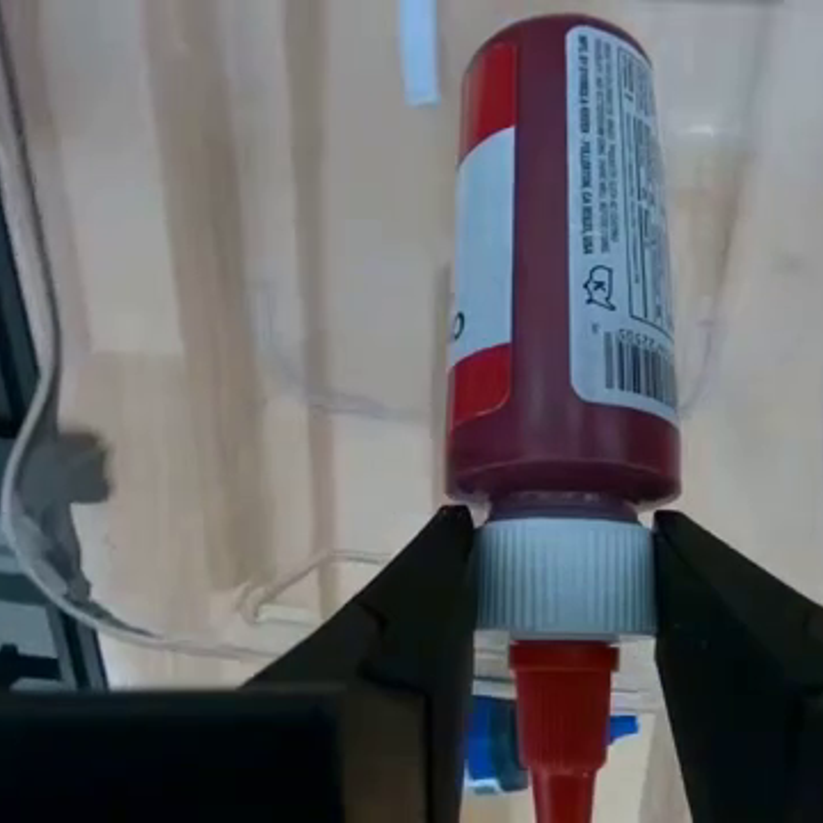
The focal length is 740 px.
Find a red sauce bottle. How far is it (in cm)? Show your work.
Pixel: (558, 252)
Edges: (449, 418), (675, 418)
Apparent span = 675 - 449 = 226 px
True span ~ 3.2 cm
Depth = focal length * true span / apparent span = 740 * 3.2 / 226 = 10.5 cm
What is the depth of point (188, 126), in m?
0.22
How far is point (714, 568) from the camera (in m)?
0.08
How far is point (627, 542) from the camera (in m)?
0.10
